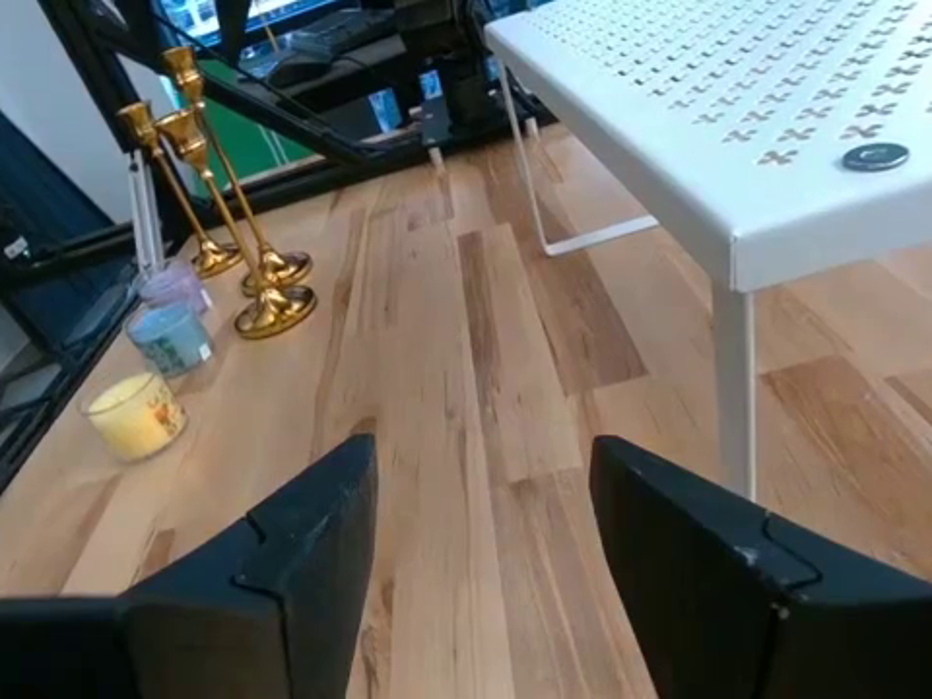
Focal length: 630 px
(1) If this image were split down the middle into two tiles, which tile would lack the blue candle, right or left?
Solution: right
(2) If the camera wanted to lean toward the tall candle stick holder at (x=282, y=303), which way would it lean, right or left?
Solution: left
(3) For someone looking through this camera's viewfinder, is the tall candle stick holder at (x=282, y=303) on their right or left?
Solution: left
